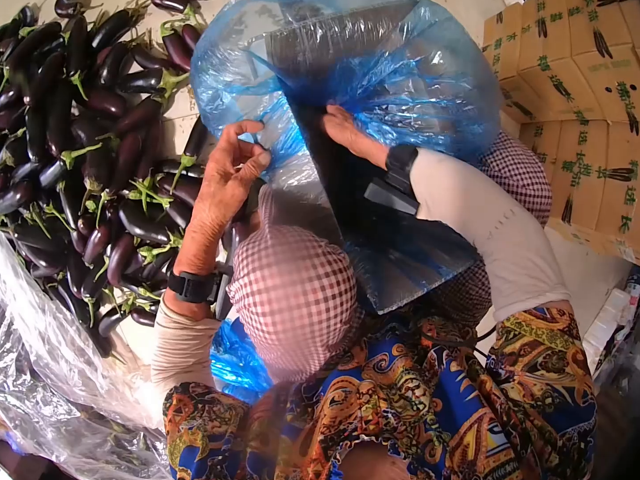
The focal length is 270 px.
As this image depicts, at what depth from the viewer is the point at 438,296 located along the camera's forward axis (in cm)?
39.6

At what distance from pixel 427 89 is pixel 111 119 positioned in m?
0.620

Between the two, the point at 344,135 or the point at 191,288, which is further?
the point at 344,135

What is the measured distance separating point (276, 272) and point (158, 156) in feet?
1.689

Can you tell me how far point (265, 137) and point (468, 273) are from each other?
348mm

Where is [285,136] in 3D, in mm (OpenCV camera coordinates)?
(-40, -123, 308)

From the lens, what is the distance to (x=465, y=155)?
11.67 inches

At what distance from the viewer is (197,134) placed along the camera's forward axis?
1.664 ft

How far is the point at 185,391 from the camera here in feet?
0.837

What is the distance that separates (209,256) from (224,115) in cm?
17.5

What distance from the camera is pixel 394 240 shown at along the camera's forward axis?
15.97 inches

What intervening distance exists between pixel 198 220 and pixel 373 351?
0.835ft

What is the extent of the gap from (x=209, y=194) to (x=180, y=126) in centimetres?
38.6

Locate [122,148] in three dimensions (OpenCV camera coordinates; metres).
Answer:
(-0.408, -0.186, 0.433)

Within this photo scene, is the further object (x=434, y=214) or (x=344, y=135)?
(x=344, y=135)

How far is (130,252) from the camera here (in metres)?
0.506

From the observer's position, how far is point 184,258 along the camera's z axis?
28.8 cm

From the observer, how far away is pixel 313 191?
12.86 inches

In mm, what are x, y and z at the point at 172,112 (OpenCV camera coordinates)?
(-343, -298, 522)

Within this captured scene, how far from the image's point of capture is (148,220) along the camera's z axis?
514 mm
